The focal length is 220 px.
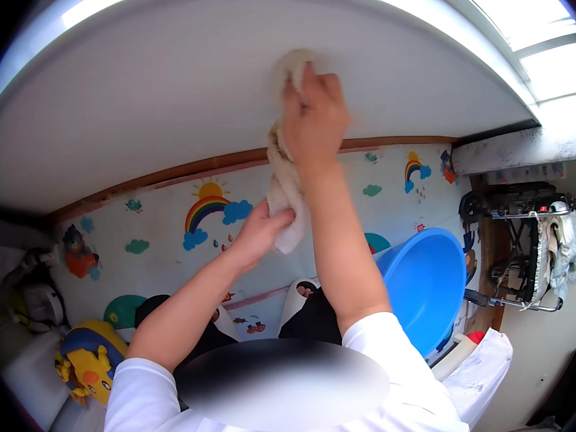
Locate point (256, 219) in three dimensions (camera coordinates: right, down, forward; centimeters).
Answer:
(-4.4, 0.5, 30.4)

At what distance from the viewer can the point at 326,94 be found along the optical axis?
212mm

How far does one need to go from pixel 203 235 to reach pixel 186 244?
6.0 centimetres

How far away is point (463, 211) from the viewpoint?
0.928 m

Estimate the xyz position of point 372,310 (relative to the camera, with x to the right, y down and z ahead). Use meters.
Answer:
(0.112, 0.127, 0.261)

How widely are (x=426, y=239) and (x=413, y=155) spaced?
43.6 cm

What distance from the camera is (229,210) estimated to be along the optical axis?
0.652 m

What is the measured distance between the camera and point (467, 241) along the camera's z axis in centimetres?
98.4

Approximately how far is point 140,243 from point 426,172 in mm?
1196

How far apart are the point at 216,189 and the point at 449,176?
1.120m

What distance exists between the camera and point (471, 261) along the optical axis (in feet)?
3.197

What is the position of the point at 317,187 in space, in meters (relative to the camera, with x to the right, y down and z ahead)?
(0.035, -0.034, 0.260)

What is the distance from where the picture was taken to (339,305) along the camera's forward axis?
0.282 meters

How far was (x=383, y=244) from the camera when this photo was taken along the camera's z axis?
0.800 meters

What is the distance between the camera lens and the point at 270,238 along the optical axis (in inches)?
11.64

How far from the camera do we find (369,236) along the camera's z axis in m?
0.791

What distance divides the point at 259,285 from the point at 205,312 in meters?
0.409
